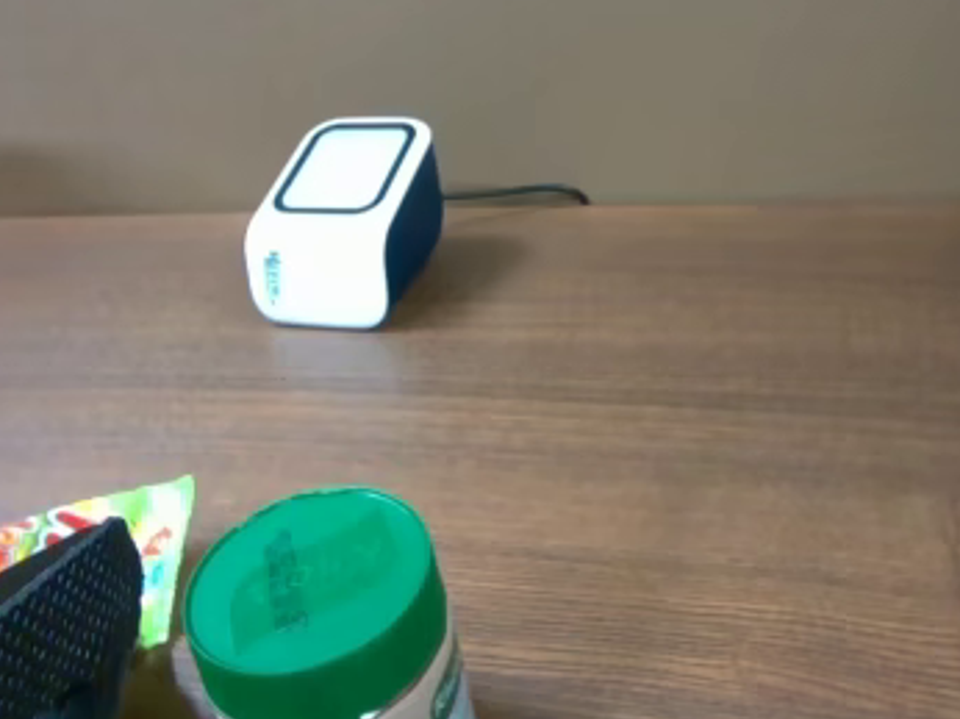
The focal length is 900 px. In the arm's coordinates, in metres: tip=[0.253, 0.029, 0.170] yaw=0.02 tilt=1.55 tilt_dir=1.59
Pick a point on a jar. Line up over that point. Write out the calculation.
Jar: pixel (317, 606)
Going straight down, the gripper lands: below the image
Error right in the image ~ -0.073 m
Error up in the image ~ 0.090 m
Image right, in the arm's axes = (cos(yaw), sin(yaw)) = (cos(0.02), sin(0.02)) = (1.000, 0.020)
Image up, in the arm's axes = (-sin(yaw), cos(yaw)) = (-0.020, 1.000)
Move = error right * image right + error up * image up = -0.073 * (1.000, 0.020) + 0.090 * (-0.020, 1.000) = (-0.075, 0.089) m
Target = tip + move = (0.253, 0.029) + (-0.075, 0.089) = (0.178, 0.118) m
Length of the move = sqrt((-0.075)**2 + 0.089**2) = 0.116 m
Lined up before moving (within 0.02 m)? 0.116 >= 0.02, so no
